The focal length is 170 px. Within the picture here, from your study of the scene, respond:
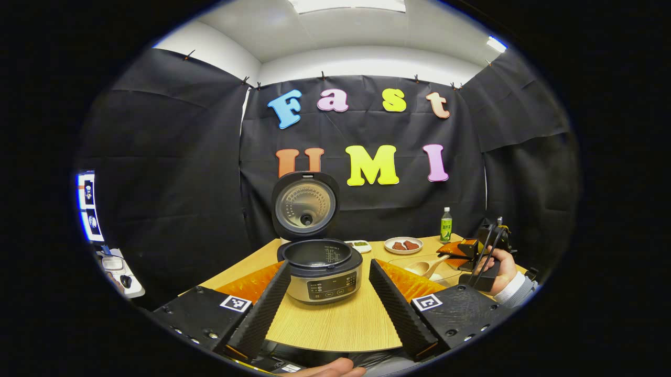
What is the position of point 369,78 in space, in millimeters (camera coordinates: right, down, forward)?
(275, -1008, 1026)

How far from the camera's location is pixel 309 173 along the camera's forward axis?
0.483 m

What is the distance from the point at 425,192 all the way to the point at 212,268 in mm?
1514

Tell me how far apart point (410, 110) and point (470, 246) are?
3.859 ft

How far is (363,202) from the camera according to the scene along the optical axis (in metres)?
1.065

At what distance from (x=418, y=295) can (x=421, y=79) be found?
1.662 meters

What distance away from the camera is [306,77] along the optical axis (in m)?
1.063

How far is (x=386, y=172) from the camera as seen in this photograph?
1.064 m

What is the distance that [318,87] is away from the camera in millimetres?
1060

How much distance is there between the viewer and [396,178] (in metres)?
1.057

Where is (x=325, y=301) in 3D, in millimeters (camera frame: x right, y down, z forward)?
(-23, 324, 335)

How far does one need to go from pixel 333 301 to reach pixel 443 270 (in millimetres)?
422

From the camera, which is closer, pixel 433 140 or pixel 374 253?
pixel 374 253

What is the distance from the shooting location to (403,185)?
1050 millimetres

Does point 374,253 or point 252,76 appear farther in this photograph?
point 252,76

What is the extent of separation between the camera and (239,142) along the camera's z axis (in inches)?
39.88

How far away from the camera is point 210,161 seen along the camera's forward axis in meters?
0.791

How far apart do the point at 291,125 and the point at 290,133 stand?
0.075 metres

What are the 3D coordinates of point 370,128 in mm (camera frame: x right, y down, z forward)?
(250, -482, 1068)

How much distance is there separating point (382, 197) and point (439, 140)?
2.128 ft
